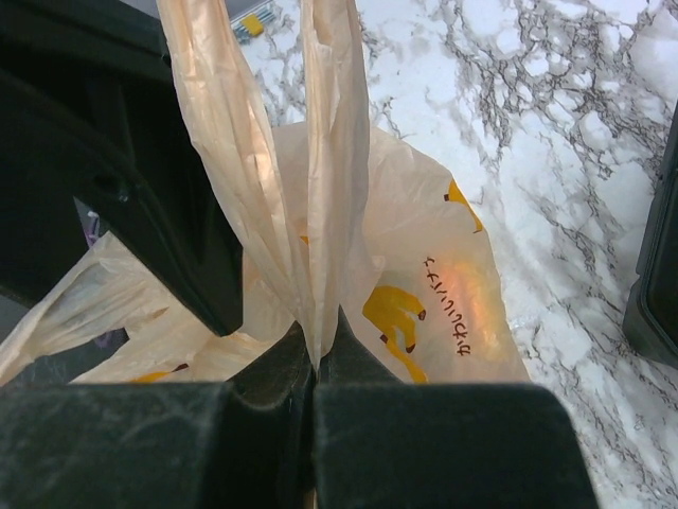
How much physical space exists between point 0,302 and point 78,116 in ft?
2.050

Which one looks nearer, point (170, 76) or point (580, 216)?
point (170, 76)

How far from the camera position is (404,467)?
0.030m

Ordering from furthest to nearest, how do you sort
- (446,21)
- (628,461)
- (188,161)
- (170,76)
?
(446,21), (628,461), (188,161), (170,76)

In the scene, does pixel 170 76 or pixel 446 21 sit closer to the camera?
pixel 170 76

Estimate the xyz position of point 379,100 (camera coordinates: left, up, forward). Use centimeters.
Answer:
(-4.2, 17.1, 45.5)

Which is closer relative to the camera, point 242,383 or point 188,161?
point 242,383

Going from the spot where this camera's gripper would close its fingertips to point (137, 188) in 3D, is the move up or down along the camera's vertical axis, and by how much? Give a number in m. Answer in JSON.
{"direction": "up", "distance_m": 0.035}

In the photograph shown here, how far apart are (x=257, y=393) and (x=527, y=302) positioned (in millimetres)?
320

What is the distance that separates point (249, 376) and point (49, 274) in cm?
11.6

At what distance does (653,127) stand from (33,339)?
0.454 meters

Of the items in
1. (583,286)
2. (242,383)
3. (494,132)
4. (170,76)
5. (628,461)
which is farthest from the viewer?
(494,132)

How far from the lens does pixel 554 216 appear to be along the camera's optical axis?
358 millimetres

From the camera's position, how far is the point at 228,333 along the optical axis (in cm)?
14.6

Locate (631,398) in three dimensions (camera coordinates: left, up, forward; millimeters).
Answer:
(-212, -103, 300)

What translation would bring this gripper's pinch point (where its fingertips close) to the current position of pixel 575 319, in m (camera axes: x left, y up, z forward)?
(-0.192, -0.030, 0.179)

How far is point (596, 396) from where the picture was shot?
30.8 centimetres

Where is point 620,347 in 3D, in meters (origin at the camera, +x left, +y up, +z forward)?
(-0.211, -0.069, 0.312)

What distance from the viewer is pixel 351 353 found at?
95 millimetres

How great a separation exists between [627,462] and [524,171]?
0.797ft

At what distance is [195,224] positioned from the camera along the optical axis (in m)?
0.128

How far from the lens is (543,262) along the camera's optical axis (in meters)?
0.349

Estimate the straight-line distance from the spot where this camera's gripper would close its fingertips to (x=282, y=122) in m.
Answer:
0.390

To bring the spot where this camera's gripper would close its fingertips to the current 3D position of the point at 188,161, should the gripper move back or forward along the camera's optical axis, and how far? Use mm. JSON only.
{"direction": "back", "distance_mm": 26}

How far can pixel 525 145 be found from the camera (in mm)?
386

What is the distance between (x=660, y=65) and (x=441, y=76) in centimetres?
19.5

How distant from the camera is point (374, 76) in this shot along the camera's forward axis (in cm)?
46.8
